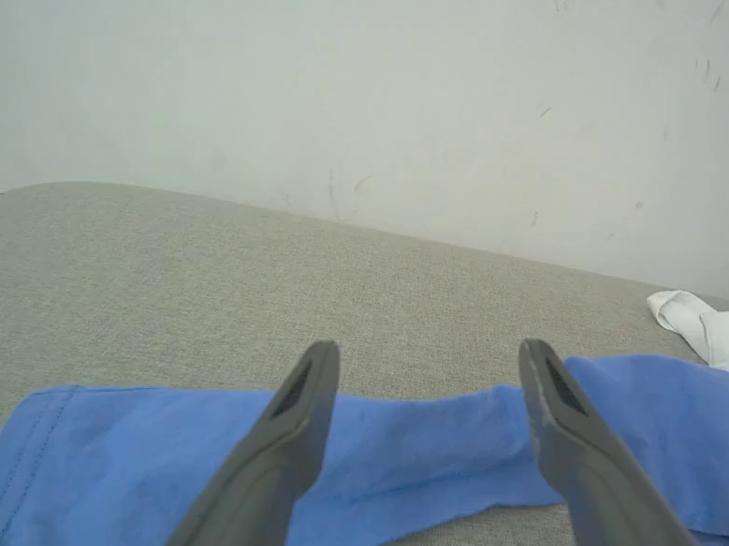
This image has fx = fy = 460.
Question: How distant is pixel (178, 143) from pixel (234, 107) (mm)? Return JSON.
Answer: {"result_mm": 92}

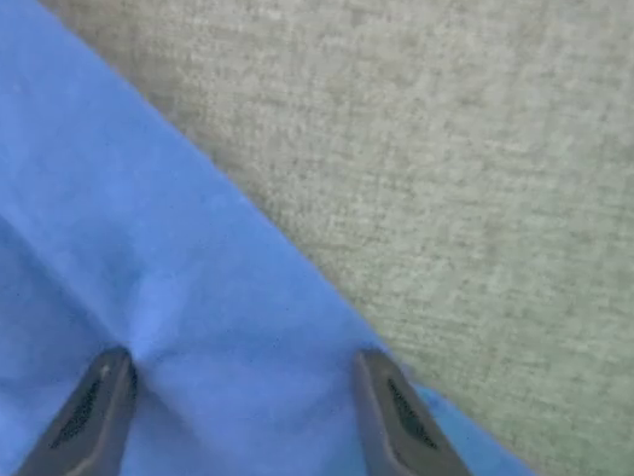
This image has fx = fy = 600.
Question: How distant is pixel (239, 437) from pixel (198, 210) (mm)? Return JSON.
Answer: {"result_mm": 40}

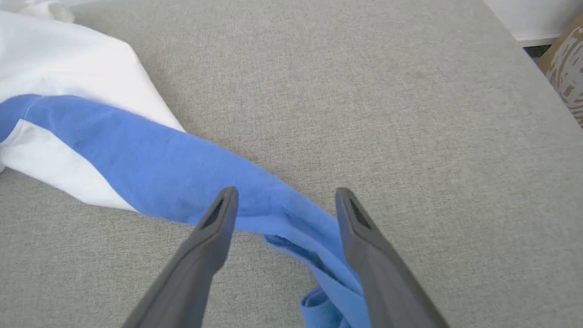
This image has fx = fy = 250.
Question: How distant is pixel (127, 279) from pixel (86, 242) (mm)? Return JSON.
Answer: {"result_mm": 43}

